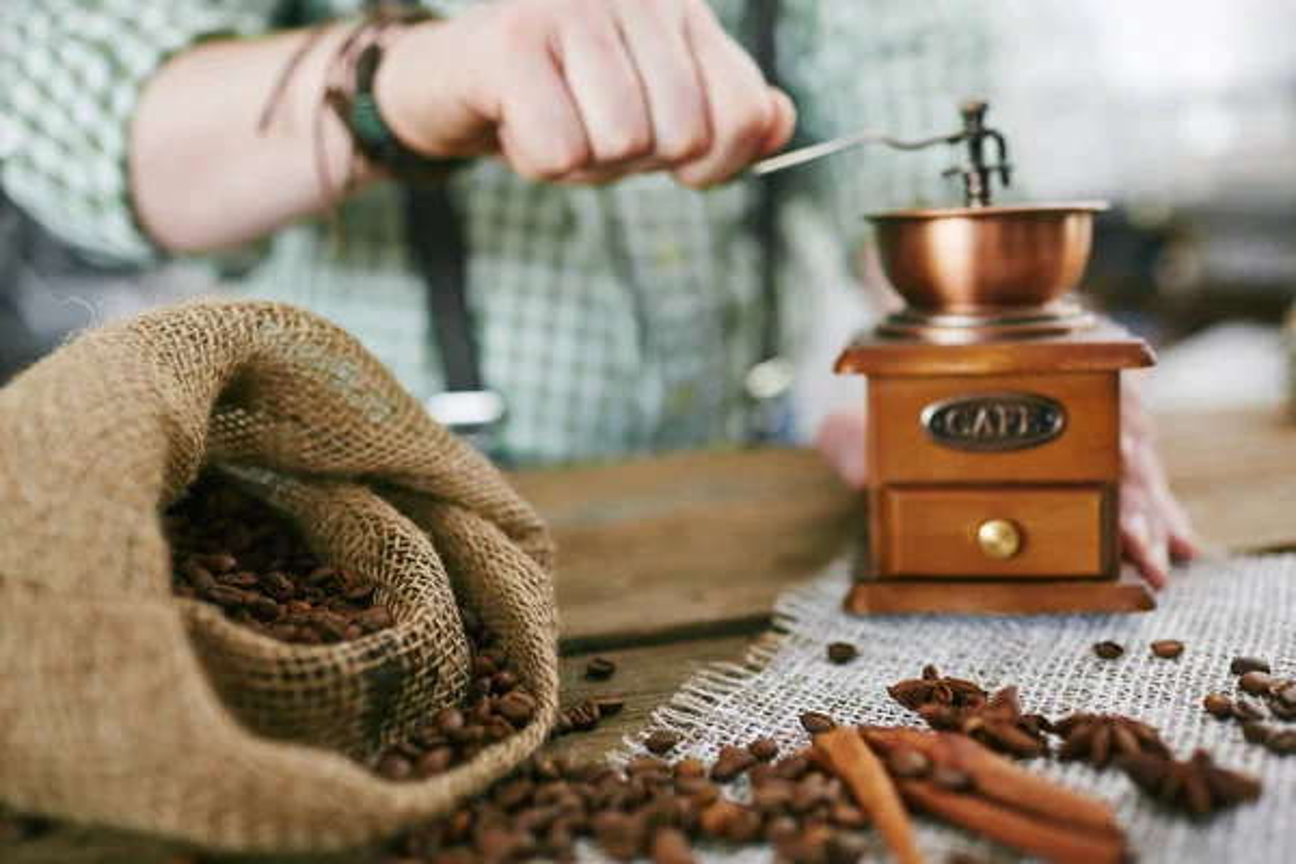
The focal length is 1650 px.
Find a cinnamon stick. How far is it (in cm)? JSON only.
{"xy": [1001, 778], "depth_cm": 50.1}
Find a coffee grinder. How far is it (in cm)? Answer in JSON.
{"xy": [992, 409], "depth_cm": 64.5}
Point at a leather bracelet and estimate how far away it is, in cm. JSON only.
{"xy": [383, 135], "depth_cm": 76.8}
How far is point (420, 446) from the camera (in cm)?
63.1
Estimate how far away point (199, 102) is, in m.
0.869
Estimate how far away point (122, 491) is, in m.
0.512
